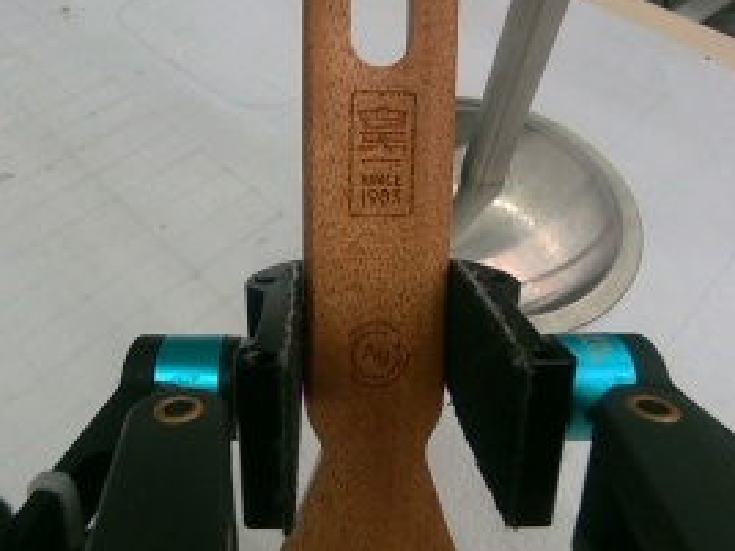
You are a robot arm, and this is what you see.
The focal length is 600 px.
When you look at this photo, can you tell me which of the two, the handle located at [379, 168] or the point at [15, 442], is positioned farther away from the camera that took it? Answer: point at [15, 442]
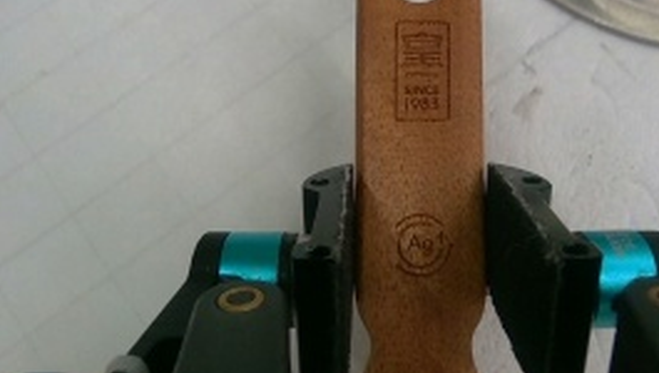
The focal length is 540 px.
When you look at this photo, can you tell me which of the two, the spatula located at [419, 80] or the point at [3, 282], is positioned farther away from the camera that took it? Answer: point at [3, 282]
